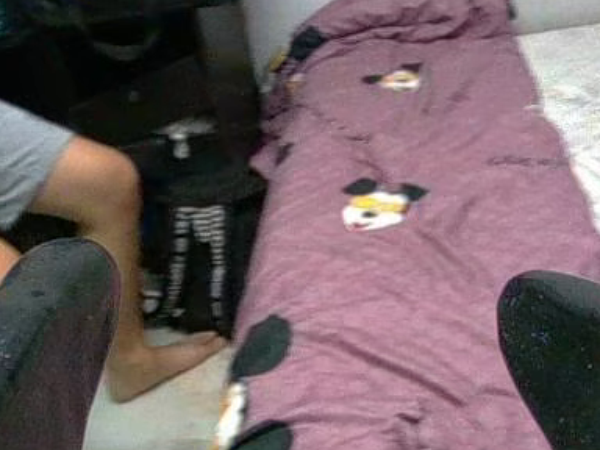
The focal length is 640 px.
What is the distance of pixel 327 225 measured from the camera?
866 millimetres

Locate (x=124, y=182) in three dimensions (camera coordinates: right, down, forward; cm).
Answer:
(-28.3, -6.8, 101.0)

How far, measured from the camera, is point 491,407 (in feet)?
1.681

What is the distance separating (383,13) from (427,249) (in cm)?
75.7

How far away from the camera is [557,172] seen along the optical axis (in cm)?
87.4

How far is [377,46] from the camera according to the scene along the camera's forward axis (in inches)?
53.48

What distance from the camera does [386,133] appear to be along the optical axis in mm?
1053

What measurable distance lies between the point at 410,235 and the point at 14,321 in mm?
759

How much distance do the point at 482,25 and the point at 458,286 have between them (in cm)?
79.8

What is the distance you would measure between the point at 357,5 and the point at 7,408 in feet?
4.661

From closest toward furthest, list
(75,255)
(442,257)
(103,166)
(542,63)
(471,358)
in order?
(75,255) < (471,358) < (442,257) < (103,166) < (542,63)

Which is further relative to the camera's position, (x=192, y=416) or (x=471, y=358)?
(x=192, y=416)

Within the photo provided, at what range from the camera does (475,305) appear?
2.204 ft

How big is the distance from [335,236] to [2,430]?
2.561ft

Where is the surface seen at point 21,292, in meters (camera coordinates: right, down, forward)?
(-0.035, 0.008, 0.077)

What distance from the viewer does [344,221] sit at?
2.852ft

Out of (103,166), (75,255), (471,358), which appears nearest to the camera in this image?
(75,255)

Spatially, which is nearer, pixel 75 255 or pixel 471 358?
pixel 75 255

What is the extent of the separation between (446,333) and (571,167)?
38.5 centimetres

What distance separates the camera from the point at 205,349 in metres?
1.192

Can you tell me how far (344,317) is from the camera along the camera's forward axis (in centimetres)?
68.8

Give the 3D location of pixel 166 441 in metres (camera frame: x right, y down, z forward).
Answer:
(-0.223, 0.362, 1.039)

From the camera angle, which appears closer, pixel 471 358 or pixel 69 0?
pixel 471 358
